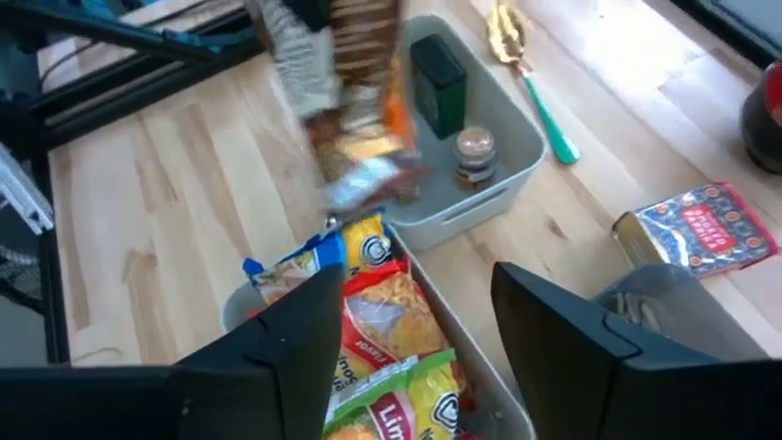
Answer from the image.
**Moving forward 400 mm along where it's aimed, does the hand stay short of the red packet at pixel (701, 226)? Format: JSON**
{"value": false}

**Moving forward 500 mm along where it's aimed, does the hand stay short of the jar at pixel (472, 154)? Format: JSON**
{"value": false}

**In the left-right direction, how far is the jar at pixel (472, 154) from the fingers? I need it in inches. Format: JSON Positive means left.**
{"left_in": -2.3}

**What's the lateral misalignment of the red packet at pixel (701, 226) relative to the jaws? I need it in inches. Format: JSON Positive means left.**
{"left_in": -9.0}

